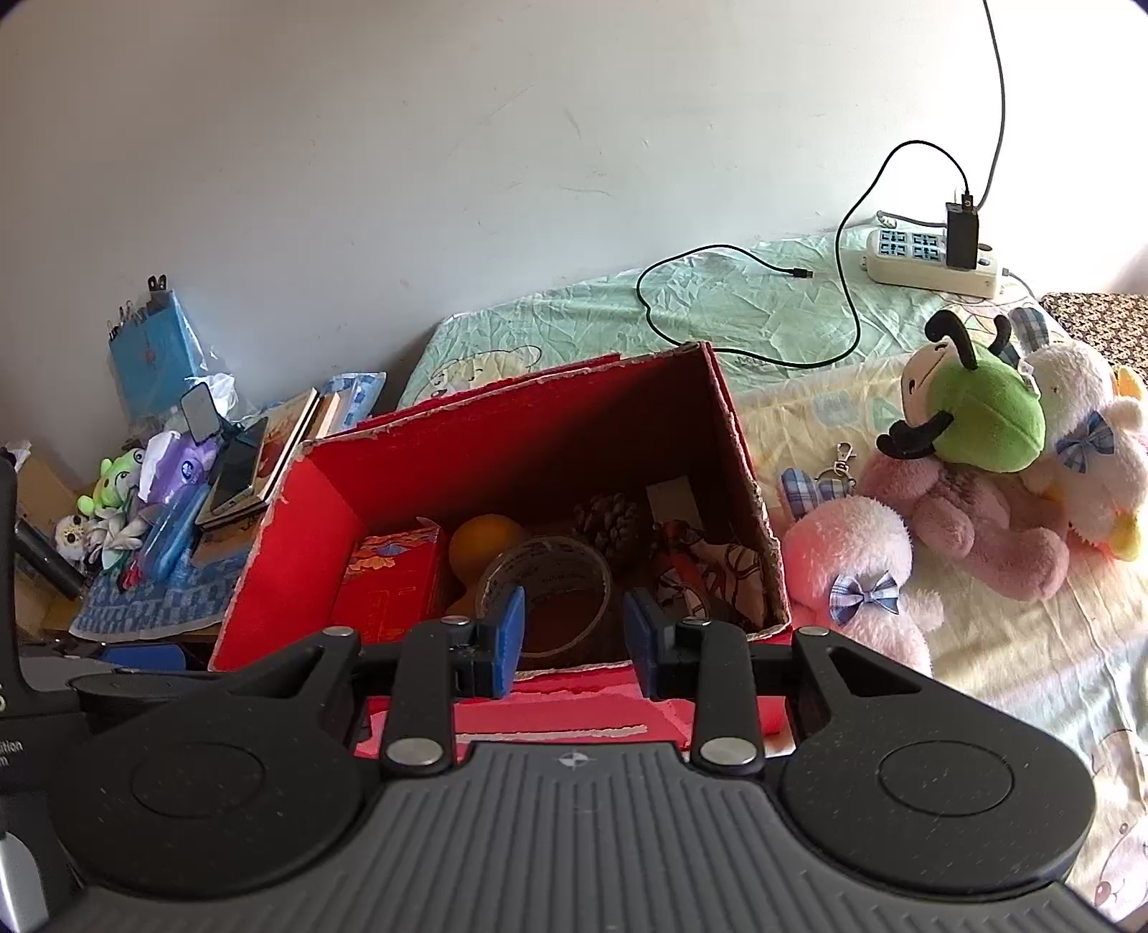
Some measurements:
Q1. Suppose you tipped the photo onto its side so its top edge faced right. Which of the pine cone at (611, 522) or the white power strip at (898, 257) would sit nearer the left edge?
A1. the pine cone

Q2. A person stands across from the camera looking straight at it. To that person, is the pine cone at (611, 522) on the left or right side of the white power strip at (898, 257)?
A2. right

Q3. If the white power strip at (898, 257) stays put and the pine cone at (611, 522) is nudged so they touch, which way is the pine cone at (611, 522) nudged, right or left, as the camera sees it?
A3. right

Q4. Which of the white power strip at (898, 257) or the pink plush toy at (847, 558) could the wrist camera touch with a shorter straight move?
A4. the pink plush toy

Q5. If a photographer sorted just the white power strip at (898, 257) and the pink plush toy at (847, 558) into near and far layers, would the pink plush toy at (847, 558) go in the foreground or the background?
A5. the foreground

